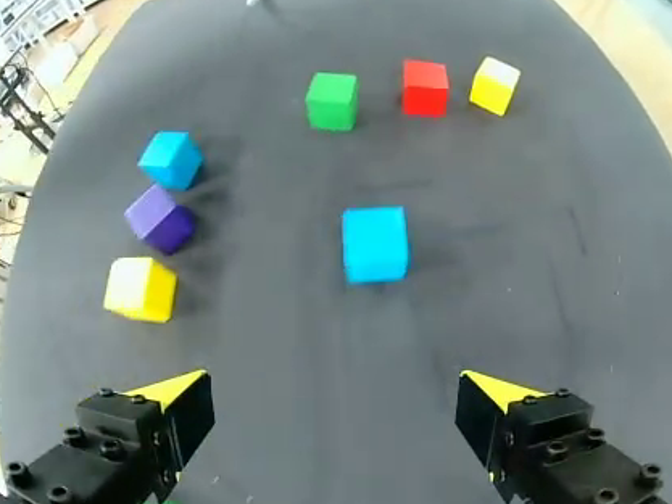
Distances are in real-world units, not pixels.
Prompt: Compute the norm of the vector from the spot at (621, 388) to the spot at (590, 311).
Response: 0.058 metres.

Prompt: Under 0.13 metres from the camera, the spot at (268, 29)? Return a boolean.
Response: False

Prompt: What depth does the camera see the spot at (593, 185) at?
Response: 0.202 metres.

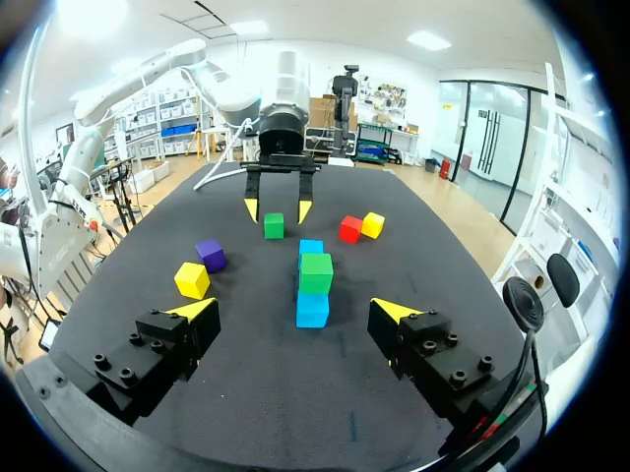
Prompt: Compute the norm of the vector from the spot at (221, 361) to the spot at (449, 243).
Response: 0.424 metres.

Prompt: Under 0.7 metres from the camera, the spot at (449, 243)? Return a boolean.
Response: True

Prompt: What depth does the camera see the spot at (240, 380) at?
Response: 0.144 metres.

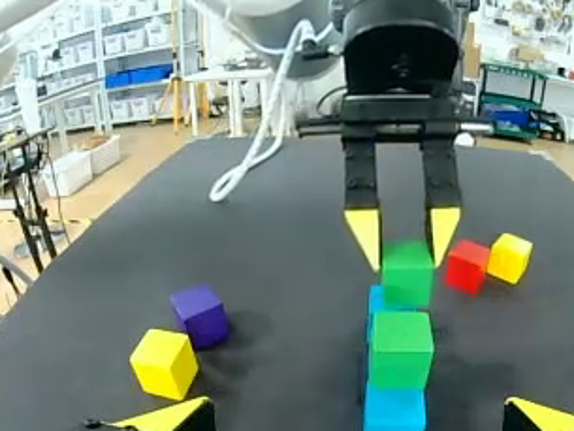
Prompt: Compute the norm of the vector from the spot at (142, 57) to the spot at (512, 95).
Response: 4.180 metres.

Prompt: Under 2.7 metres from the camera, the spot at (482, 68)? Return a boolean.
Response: False

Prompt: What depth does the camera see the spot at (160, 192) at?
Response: 0.527 metres.

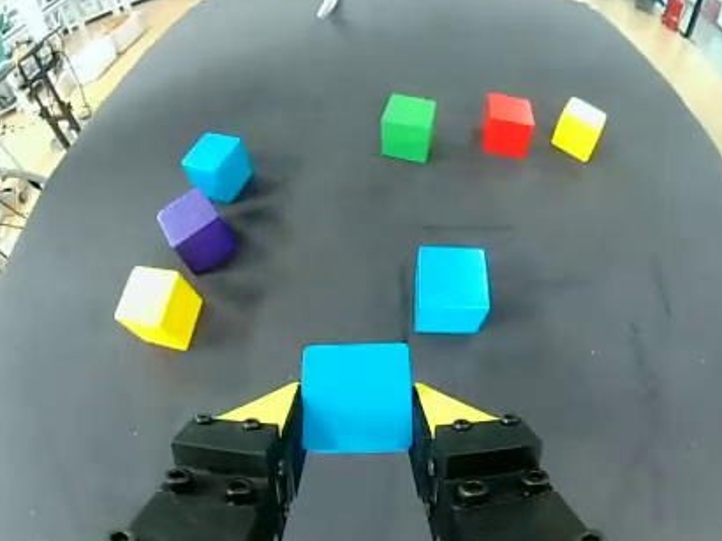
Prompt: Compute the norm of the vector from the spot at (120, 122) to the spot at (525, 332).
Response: 0.381 metres.

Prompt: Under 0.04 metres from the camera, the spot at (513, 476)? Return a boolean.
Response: False

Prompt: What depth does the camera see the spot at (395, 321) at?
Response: 0.179 metres.

